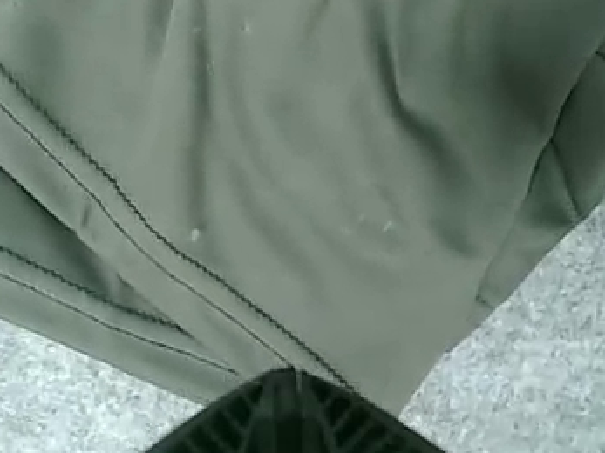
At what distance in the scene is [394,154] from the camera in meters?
0.201

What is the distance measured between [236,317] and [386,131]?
0.066 meters

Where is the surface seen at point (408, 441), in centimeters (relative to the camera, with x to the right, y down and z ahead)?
(1.5, 3.0, 10.9)

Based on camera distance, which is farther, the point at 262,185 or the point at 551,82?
the point at 262,185

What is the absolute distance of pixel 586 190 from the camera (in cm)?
19.4

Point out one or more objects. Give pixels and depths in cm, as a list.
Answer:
- olive shirt (347, 98): 19.8 cm

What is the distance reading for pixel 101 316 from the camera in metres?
0.219

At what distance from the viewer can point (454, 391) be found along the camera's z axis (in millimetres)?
223

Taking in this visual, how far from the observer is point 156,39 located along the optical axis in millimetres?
201

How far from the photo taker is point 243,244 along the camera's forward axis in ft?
0.698

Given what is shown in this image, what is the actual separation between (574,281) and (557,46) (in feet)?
0.221

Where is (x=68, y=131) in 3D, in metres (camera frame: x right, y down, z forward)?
(-0.060, -0.024, 0.209)

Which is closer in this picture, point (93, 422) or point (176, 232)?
point (176, 232)

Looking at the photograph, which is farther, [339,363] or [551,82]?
[339,363]

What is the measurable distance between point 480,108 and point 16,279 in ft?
0.423

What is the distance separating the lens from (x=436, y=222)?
0.666ft

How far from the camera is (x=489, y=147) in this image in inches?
7.77
